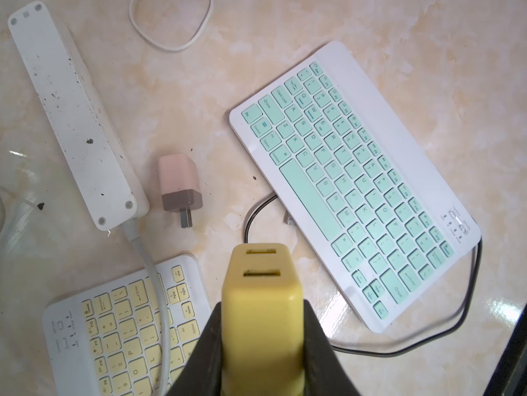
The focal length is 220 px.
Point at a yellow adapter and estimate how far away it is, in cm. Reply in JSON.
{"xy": [262, 274], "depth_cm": 7.4}
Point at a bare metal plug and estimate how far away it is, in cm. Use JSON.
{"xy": [289, 219], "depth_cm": 22.7}
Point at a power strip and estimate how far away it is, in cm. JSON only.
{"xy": [76, 113], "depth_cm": 20.5}
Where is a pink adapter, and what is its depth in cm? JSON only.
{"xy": [178, 174], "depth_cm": 18.8}
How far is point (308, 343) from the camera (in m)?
0.071
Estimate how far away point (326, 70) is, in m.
0.240
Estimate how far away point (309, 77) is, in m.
0.238
